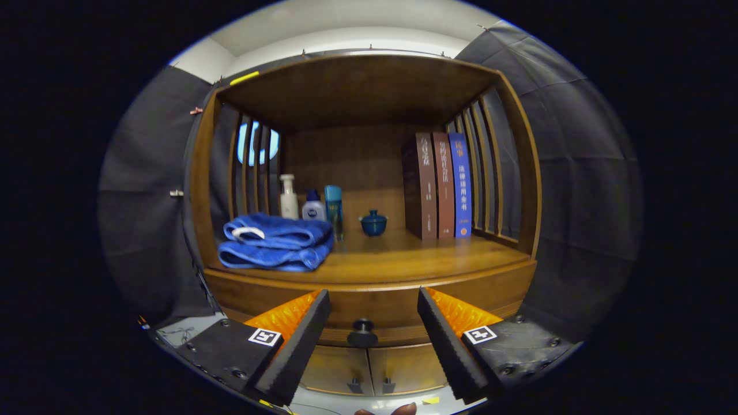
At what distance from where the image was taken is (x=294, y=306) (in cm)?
11.0

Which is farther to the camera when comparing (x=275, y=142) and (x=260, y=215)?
(x=275, y=142)

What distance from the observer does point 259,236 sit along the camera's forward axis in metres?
0.255

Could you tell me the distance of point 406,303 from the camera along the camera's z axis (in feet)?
0.677

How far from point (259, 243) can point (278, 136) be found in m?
0.444

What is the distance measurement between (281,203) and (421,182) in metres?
0.335

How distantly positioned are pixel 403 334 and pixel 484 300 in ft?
0.403

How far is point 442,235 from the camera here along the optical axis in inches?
15.92

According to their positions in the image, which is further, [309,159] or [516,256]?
[309,159]

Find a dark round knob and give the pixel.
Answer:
[362,329]

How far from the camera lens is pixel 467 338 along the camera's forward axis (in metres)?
0.062

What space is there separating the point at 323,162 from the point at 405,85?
0.358 metres

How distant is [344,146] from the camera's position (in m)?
0.542

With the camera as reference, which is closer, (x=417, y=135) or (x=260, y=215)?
(x=260, y=215)

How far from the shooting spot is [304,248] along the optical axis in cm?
26.6

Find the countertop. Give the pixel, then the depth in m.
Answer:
[403, 259], 0.289 m

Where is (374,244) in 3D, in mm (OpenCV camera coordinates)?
(3, 69, 390)

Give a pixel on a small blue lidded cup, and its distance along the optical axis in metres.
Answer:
(374, 222), 0.444 metres

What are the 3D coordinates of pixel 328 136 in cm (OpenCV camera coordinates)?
(-14.2, -28.5, 53.8)

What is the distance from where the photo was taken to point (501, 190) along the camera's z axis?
11.97 inches
